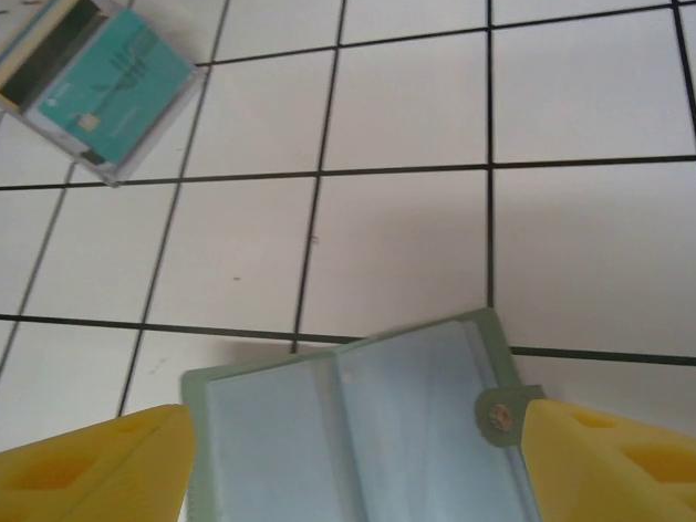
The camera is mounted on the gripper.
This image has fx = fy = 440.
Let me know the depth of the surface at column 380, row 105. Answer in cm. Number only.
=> 27.4
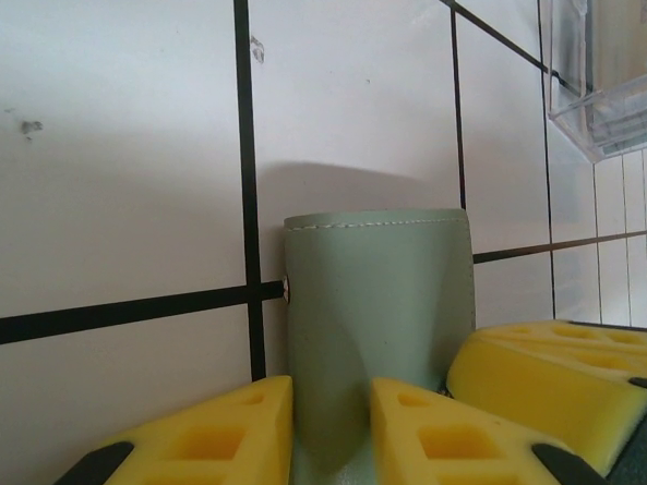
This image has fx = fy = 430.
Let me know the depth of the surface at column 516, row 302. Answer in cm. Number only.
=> 20.1
